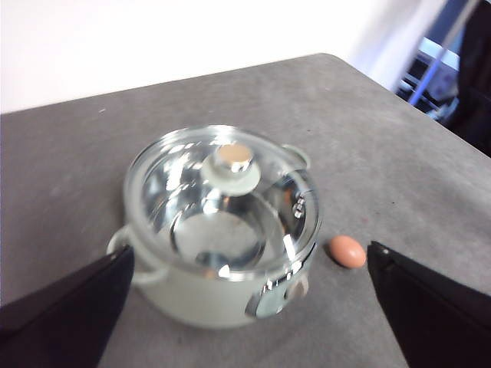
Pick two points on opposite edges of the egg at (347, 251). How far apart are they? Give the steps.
Real span ≈ 4.7 cm
Opposite edges: (337, 262), (358, 241)
Span in pixels = √((358 − 337)² + (262 − 241)²) = 30 px
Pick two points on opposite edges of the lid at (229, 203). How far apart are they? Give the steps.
Real span ≈ 23.4 cm
Opposite edges: (128, 172), (317, 230)
Span in pixels = √((317 − 128)² + (230 − 172)²) = 198 px
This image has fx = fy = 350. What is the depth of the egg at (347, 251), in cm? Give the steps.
Distance = focal length × real span ÷ span in pixels = 350 × 4.7 ÷ 30 = 54.8 cm
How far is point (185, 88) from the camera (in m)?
0.807
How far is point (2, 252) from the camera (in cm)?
46.2
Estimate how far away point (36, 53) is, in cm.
61.8
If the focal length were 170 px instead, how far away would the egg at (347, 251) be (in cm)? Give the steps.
Distance = focal length × real span ÷ span in pixels = 170 × 4.7 ÷ 30 = 26.6 cm
